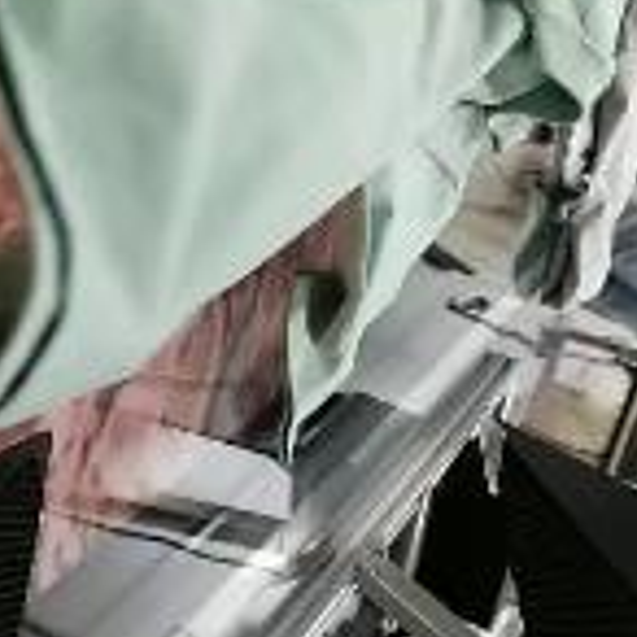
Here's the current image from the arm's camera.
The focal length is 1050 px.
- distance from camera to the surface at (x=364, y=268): 19 inches
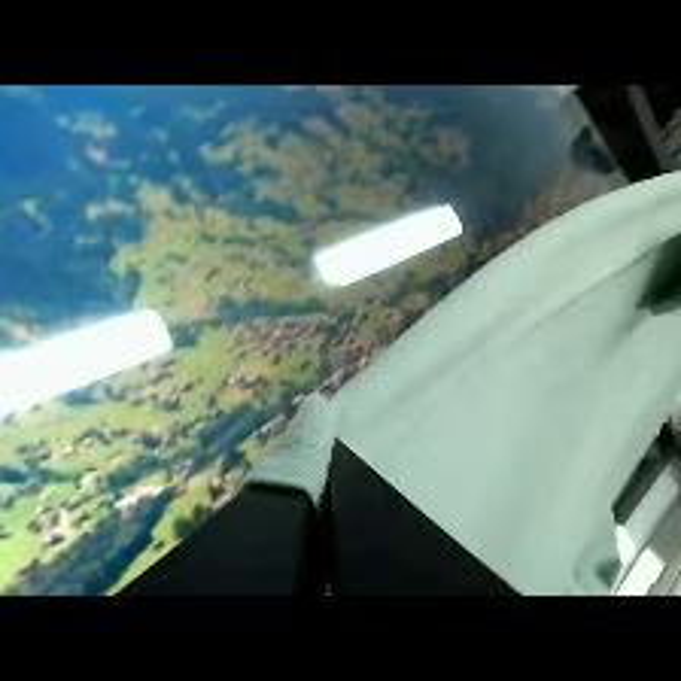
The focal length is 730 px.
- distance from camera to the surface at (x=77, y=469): 19 inches
